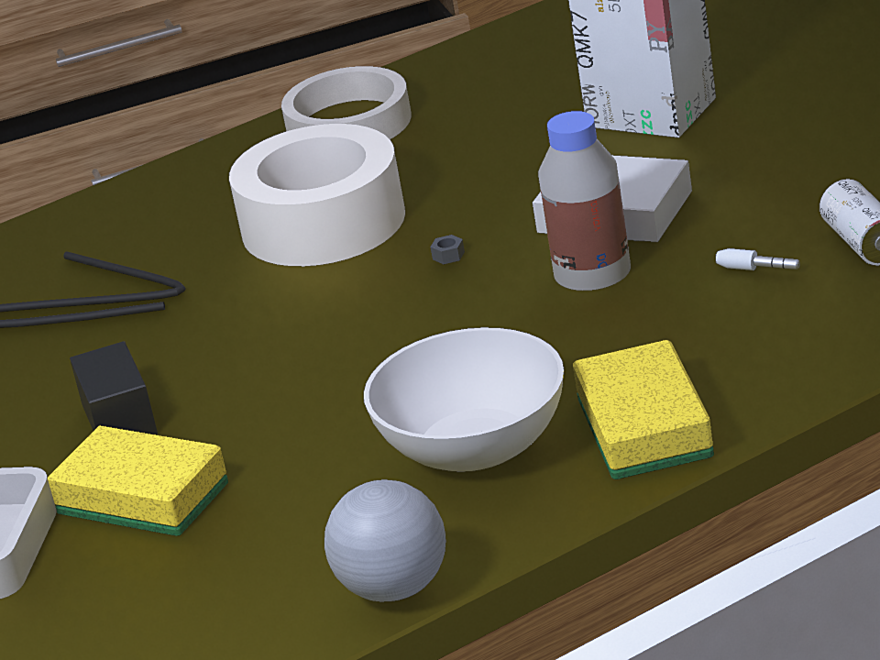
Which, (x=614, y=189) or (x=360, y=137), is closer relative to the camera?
(x=614, y=189)

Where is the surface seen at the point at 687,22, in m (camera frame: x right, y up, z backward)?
(0.174, 0.215, -1.894)

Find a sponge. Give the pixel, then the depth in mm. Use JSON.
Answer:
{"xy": [643, 410], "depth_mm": 1569}

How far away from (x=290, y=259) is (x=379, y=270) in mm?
65

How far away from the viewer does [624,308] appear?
172.3 cm

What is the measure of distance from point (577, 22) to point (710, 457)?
1.466ft

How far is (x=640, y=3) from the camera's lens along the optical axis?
186.5 centimetres

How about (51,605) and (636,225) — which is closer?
(51,605)

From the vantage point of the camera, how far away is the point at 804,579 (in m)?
1.123

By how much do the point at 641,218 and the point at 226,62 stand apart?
70.61 inches

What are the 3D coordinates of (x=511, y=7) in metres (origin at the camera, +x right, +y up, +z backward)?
(0.109, 0.486, -4.084)

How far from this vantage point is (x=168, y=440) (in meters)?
1.621

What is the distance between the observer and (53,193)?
131.52 inches

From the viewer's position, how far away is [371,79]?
2.027 metres

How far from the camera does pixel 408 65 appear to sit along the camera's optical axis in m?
2.080

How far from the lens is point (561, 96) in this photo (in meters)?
1.994

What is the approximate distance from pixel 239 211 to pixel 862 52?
48.0 centimetres

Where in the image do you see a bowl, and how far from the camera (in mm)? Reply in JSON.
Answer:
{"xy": [466, 397], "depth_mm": 1643}

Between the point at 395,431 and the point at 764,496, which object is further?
the point at 764,496
